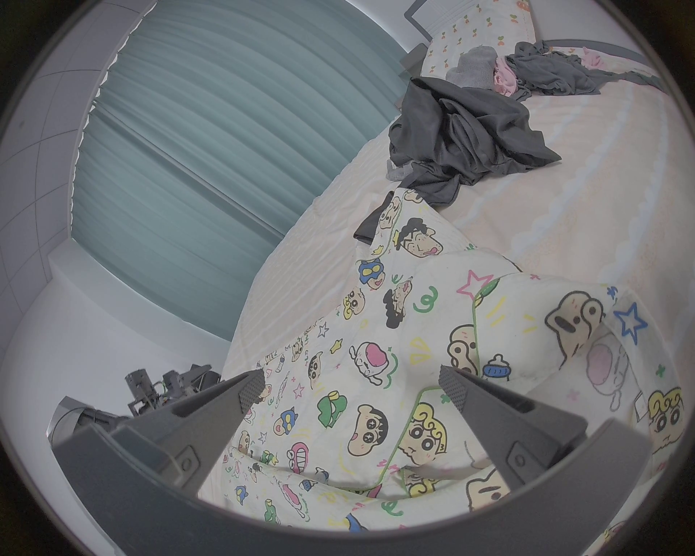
### What depth would a depth sensor at the camera report for the surface at (215,245)?
(a) 48cm (b) 82cm (c) 141cm
c

### whats closer to the camera the surface at (189,226) or the surface at (423,153)
(a) the surface at (189,226) (b) the surface at (423,153)
b

### The surface at (218,335): less than 130cm from camera?
(a) Yes (b) No
b

